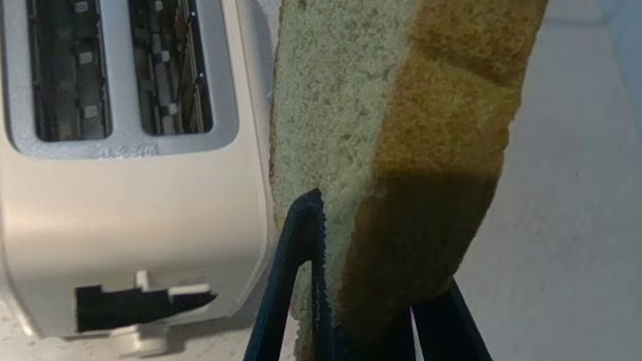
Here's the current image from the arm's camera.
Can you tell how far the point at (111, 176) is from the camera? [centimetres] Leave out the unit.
23.4
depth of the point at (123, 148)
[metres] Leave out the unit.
0.238
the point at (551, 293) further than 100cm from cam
No.
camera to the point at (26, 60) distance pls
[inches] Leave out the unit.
9.6
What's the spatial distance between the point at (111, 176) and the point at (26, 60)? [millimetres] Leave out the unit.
58
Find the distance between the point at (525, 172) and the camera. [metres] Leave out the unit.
0.515
